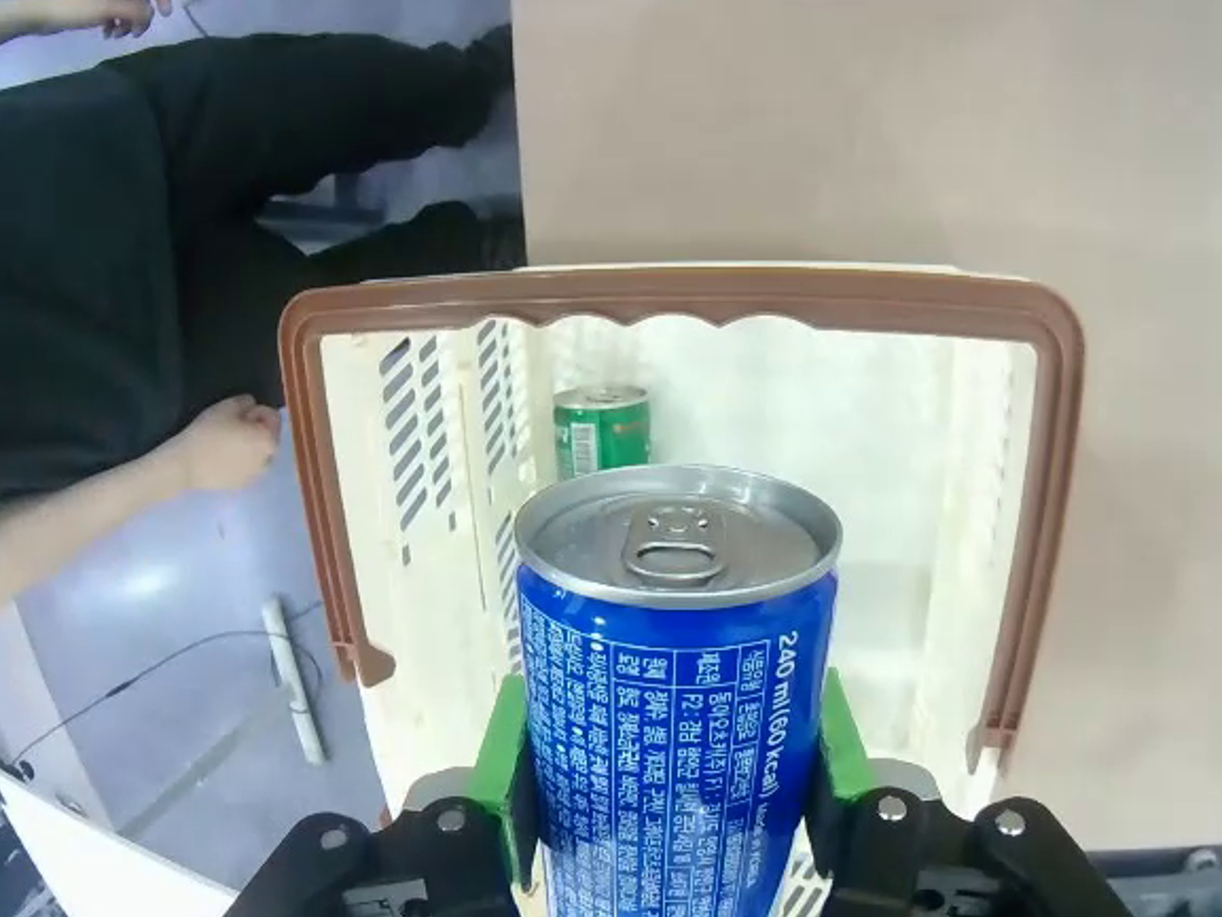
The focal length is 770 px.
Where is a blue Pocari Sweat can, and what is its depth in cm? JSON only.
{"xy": [676, 583], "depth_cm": 10.7}
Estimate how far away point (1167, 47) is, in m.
0.275
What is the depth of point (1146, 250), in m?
0.319
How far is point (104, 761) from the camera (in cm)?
236.0
